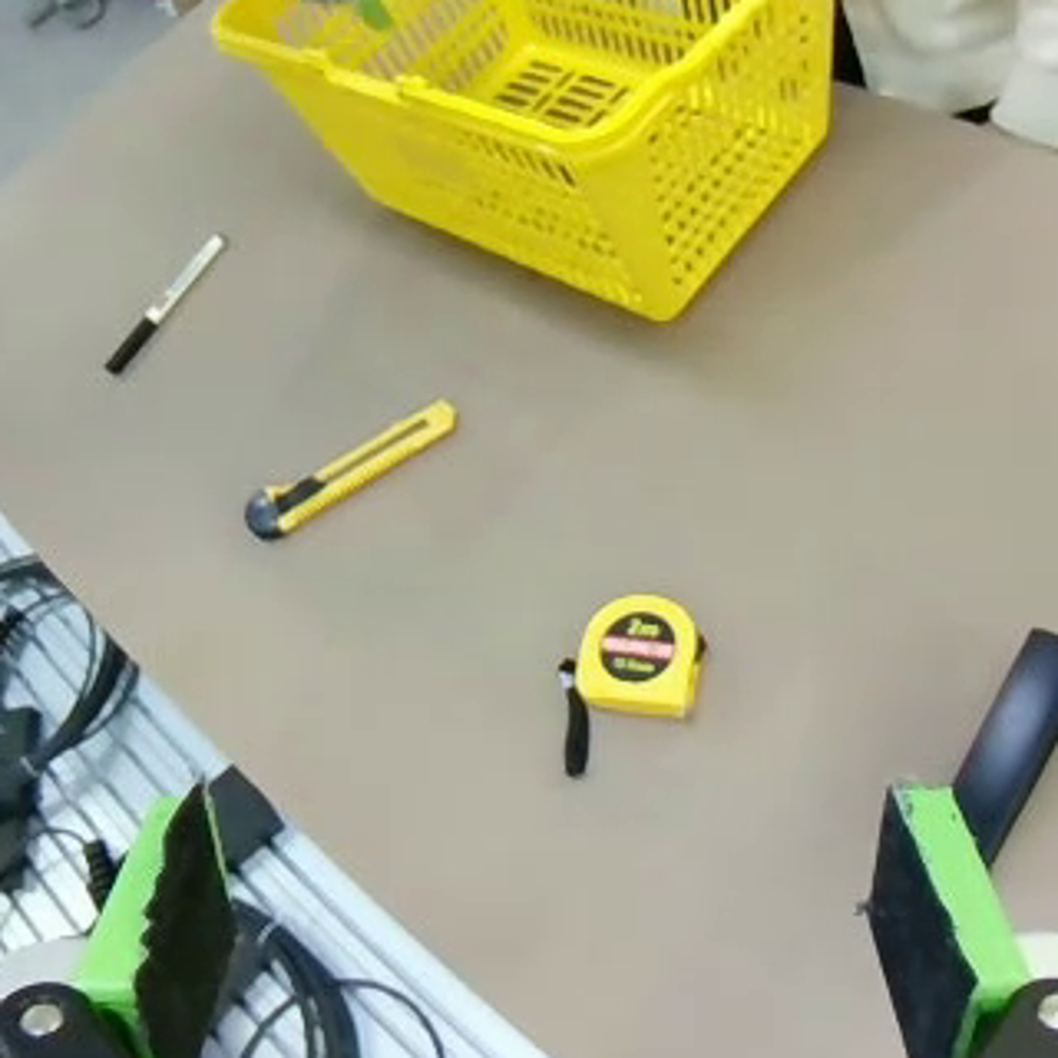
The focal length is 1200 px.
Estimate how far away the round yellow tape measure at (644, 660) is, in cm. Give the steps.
Actual size ~ 7.4 cm
Edges: (570, 703), (696, 632)
Size in pixels = sqrt((696 - 570)**2 + (703 - 632)**2) = 145 px
Distance = focal length * actual size / size in pixels = 1200 * 7.4 / 145 = 61.2 cm
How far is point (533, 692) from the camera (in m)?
0.614
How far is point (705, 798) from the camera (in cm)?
55.3
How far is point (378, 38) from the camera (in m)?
0.819
